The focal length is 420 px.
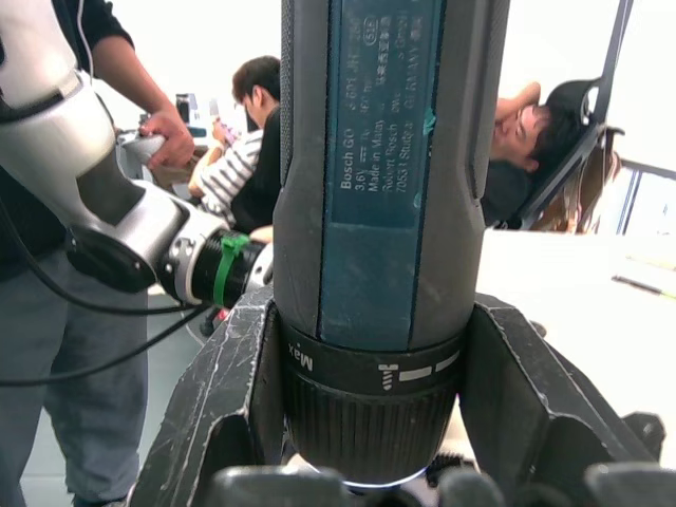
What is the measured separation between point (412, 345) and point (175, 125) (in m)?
0.73

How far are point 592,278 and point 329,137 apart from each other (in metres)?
0.52

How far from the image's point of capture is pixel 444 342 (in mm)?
73

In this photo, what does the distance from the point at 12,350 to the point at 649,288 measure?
769 millimetres

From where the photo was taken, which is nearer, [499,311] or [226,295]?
[499,311]

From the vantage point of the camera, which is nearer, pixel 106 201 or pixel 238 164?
pixel 106 201

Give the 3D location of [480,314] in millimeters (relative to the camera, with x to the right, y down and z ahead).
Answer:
(26, 12, 77)

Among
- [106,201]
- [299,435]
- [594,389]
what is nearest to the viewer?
[594,389]

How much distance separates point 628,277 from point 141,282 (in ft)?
1.68

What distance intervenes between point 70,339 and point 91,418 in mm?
229

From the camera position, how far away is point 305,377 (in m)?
0.07

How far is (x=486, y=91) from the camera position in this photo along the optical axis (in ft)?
0.21

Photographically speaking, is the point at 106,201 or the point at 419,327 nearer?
the point at 419,327

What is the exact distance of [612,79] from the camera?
1223mm

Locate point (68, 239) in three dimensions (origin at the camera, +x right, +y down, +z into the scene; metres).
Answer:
(-0.177, -0.007, 0.268)

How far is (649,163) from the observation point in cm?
113.7

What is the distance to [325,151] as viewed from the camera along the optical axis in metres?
0.06

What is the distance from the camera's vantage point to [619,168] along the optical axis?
1.22 m

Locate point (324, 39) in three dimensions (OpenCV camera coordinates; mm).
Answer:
(-2, -30, 59)

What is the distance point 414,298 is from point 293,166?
2.9 centimetres

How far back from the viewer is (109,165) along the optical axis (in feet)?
0.85

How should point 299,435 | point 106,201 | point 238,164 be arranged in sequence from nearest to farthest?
point 299,435
point 106,201
point 238,164

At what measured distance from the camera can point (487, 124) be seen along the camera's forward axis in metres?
0.07
